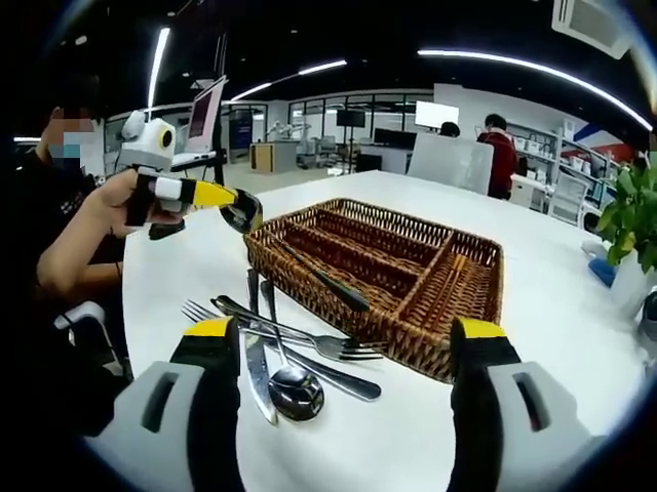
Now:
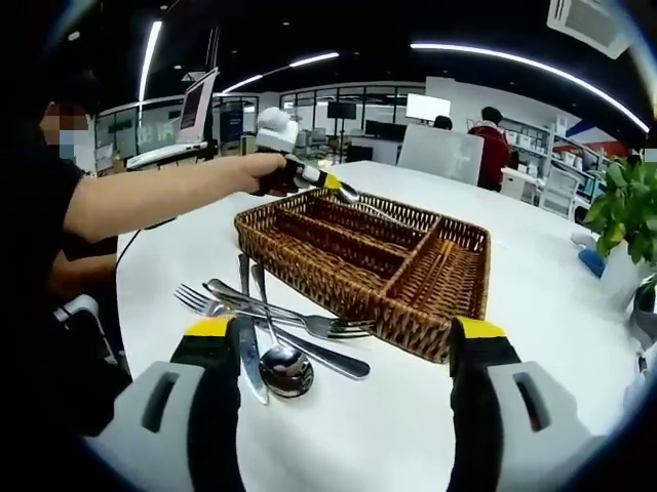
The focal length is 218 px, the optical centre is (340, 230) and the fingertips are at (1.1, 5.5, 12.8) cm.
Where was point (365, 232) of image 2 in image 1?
[377, 247]
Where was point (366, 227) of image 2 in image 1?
[378, 241]
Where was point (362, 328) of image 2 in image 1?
[374, 350]
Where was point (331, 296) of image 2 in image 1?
[342, 316]
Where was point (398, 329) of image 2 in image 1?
[411, 351]
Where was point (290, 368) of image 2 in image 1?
[300, 389]
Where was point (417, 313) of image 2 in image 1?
[430, 336]
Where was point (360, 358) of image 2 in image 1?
[372, 380]
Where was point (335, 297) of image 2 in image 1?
[346, 317]
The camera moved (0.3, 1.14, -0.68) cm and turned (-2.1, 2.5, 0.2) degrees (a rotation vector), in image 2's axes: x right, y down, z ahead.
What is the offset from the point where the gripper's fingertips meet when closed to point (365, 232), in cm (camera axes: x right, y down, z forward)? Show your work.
Same point in image 1: (377, 247)
Lens distortion: small
With the camera's turn undone = (377, 247) rotated by (2.1, -2.5, -0.2) degrees = (367, 239)
Parallax in y = 239 - 232 = 7 px, too small to triangulate
Depth ≈ 37.0 cm
Right of the camera ≈ 4.4 cm
Down from the camera ≈ 0.4 cm
From the fingertips = (right, down, depth) - fingertips = (4.4, 0.4, 37.0) - (1.1, 5.5, 12.8) = (3.3, -5.1, 24.2) cm
Is that point where the fingertips would close? no
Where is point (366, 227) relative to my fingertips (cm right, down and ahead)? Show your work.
Same point in image 1: (378, 241)
Lens distortion: small
With the camera's turn undone = (378, 241) rotated by (2.1, -2.5, -0.2) degrees = (368, 233)
Parallax in y = 233 - 227 = 6 px, too small to triangulate
Depth ≈ 36.6 cm
Right of the camera ≈ 4.6 cm
Down from the camera ≈ -0.5 cm
From the fingertips = (right, down, depth) - fingertips = (4.6, -0.5, 36.6) - (1.1, 5.5, 12.8) = (3.5, -6.0, 23.8) cm
Is that point where the fingertips would close? no
